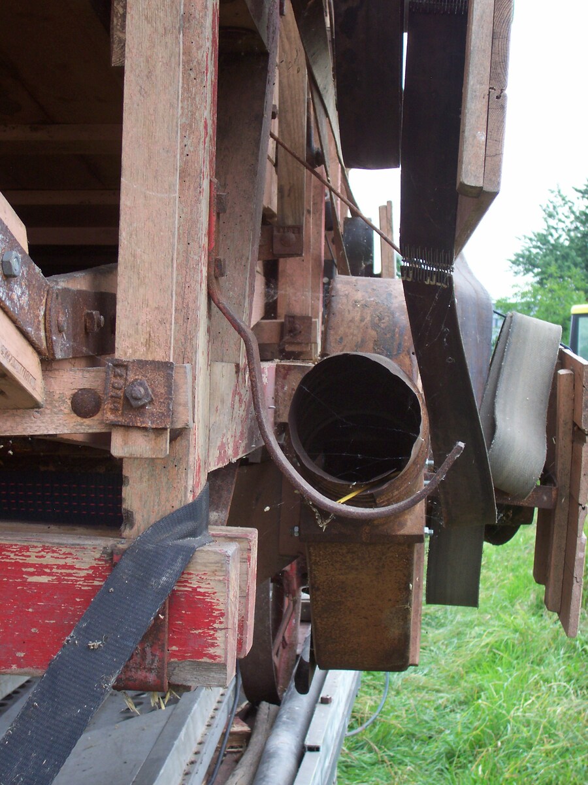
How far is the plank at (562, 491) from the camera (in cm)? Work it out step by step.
Endpoints: (566, 369), (552, 610)
True span ~ 35.8 cm
Span in the image = sqrt((566 - 552)**2 + (610 - 369)**2) = 241 px
Focal length ~ 1470 px
Depth = focal length * true span / span in the image = 1470 * 35.8 / 241 = 218.4 cm
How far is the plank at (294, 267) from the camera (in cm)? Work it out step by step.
Endpoints: (305, 195), (302, 316)
True span ~ 21.6 cm
Span in the image = sqrt((305 - 302)**2 + (316 - 195)**2) = 121 px
Depth = focal length * true span / span in the image = 1470 * 21.6 / 121 = 262.4 cm
